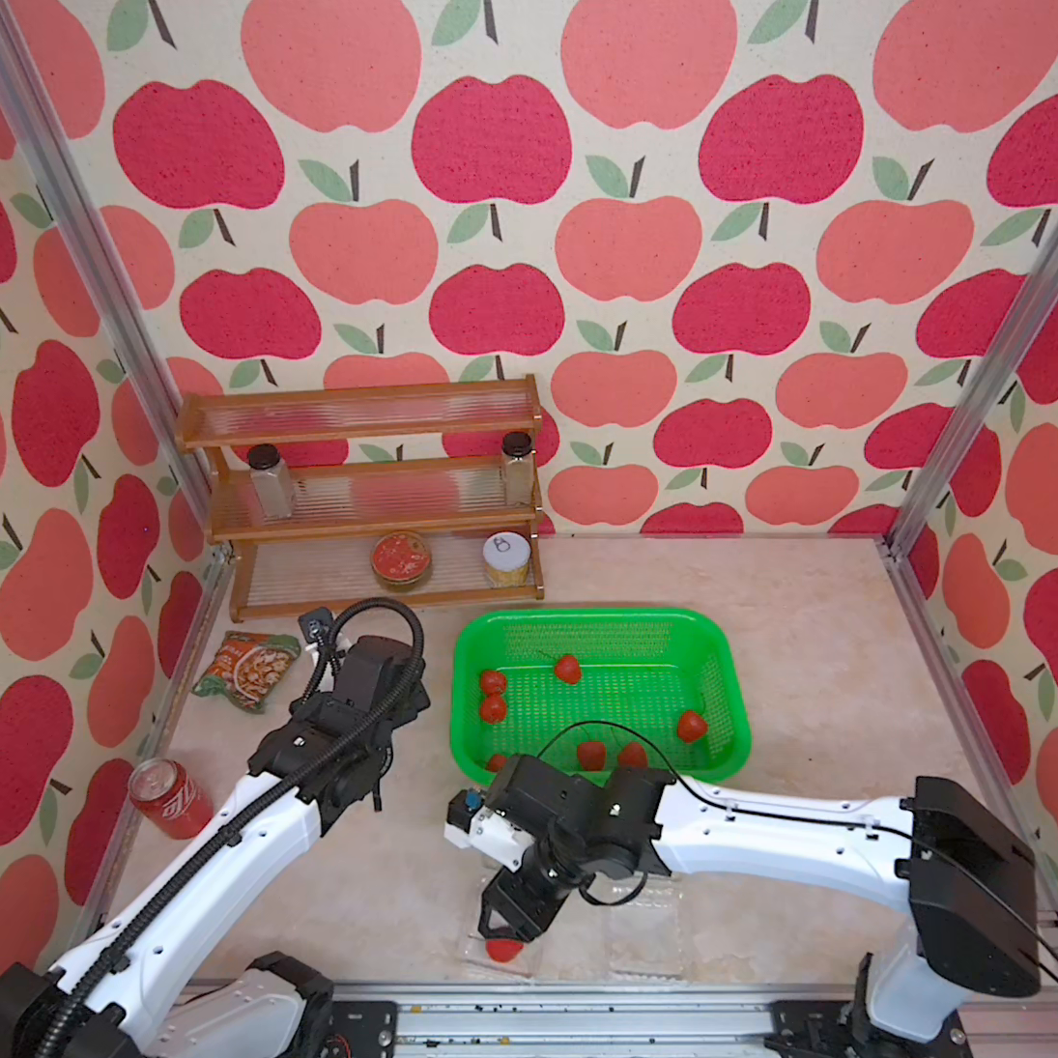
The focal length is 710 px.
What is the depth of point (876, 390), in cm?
105.8
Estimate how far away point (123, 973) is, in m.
0.418
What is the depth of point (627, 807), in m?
0.575
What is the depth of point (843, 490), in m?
1.198
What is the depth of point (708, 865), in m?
0.544
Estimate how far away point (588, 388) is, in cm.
106.2
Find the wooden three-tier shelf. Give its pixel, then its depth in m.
(373, 495), 1.184 m
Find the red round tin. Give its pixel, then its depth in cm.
(399, 561), 114.0 cm
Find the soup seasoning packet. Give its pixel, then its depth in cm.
(248, 668), 104.2 cm
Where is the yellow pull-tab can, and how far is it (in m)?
(507, 556), 1.125 m
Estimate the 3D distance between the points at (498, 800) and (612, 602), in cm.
57.0
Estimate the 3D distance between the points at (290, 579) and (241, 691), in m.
0.236
